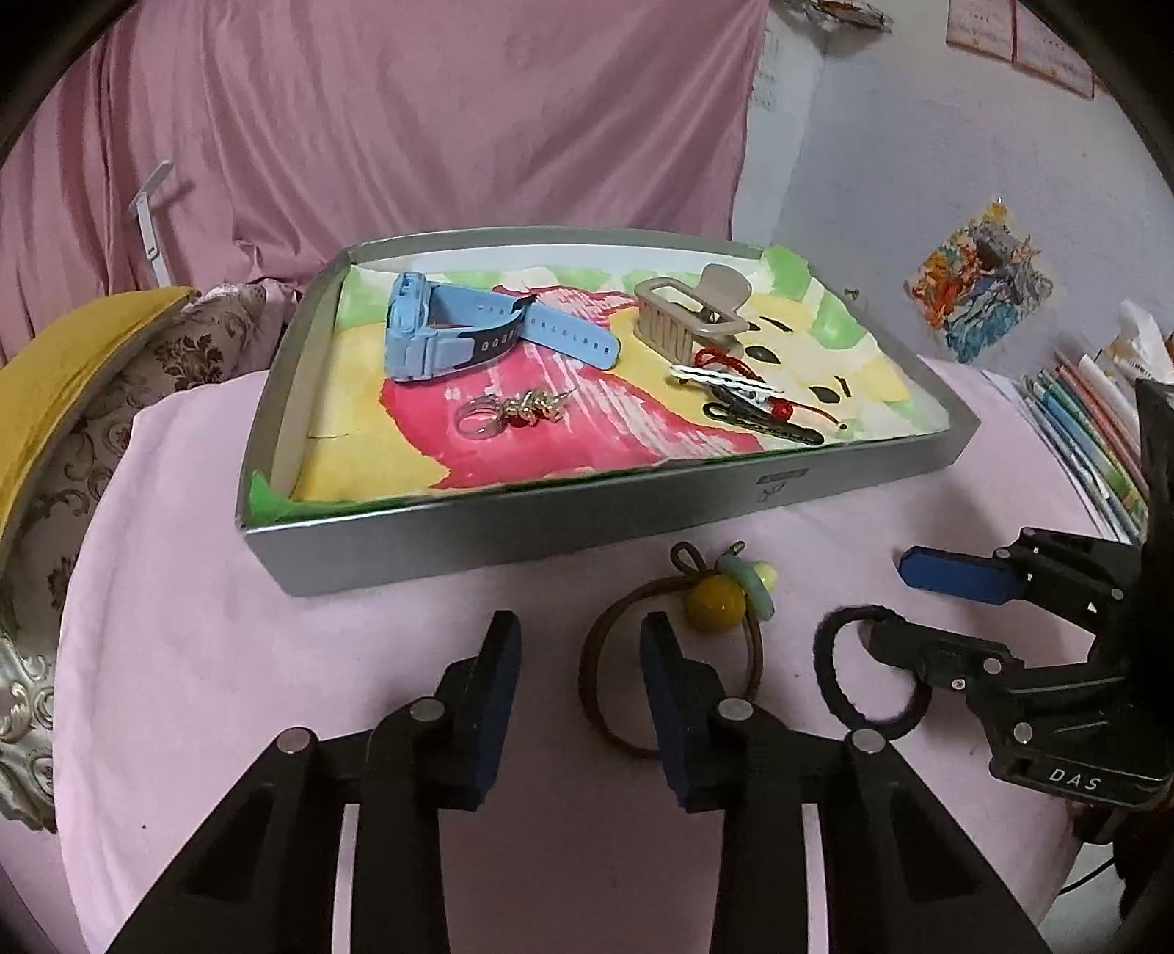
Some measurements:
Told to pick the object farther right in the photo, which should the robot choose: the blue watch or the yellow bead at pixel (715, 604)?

the yellow bead

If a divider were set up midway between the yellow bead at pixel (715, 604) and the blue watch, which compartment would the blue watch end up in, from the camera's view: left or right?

left

